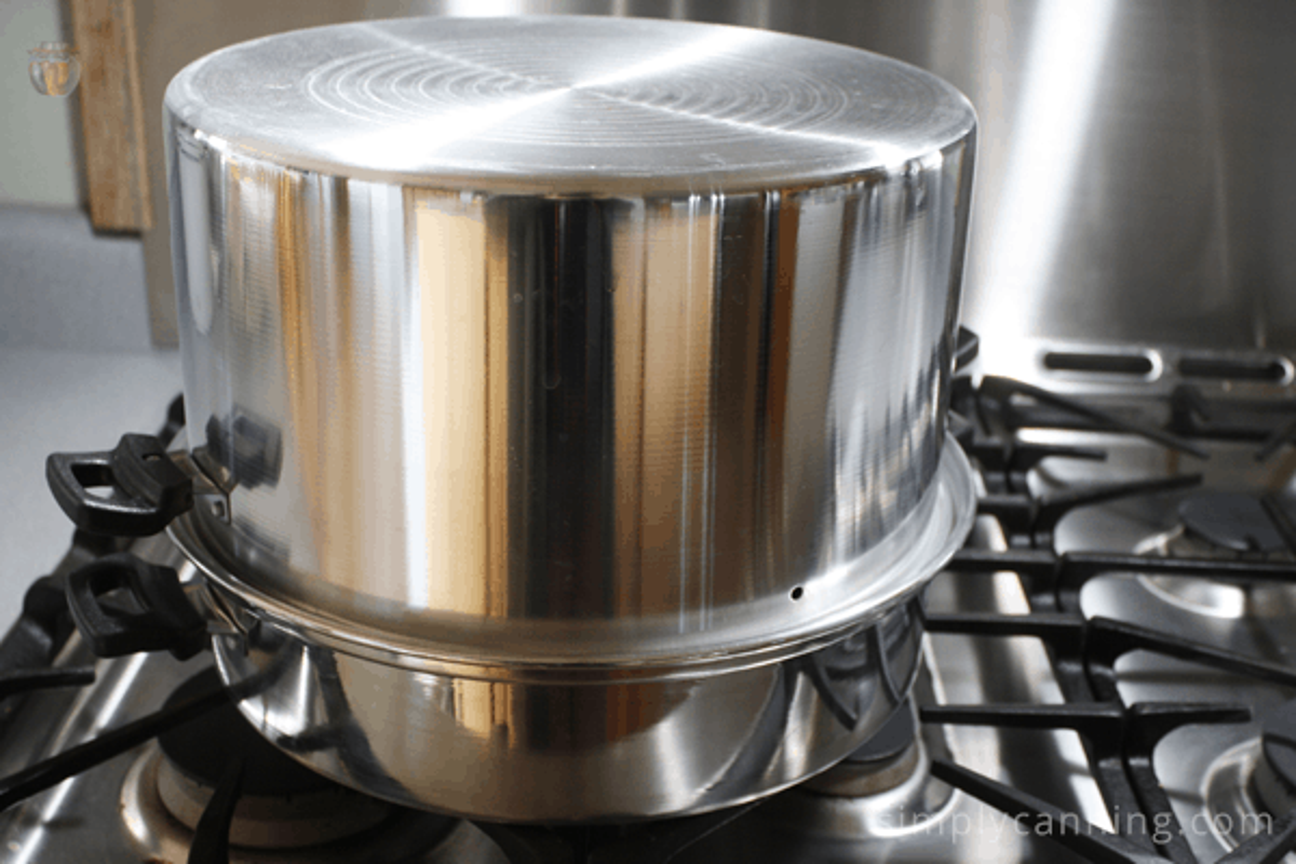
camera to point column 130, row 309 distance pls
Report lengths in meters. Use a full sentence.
The distance from the camera to point column 130, row 309 comes out to 0.86 m.

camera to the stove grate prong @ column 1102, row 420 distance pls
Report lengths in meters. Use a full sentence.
The distance from the camera to the stove grate prong @ column 1102, row 420 comes out to 0.81 m.

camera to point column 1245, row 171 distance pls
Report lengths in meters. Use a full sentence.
The distance from the camera to point column 1245, row 171 comes out to 0.85 m.

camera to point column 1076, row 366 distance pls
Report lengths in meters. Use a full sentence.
The distance from the camera to point column 1076, row 366 comes out to 0.88 m.

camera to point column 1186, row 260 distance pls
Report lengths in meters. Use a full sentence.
The distance from the camera to point column 1186, row 260 comes out to 0.87 m.

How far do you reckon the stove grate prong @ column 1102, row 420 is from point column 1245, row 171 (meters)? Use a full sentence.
The distance separating the stove grate prong @ column 1102, row 420 and point column 1245, row 171 is roughly 0.14 m.

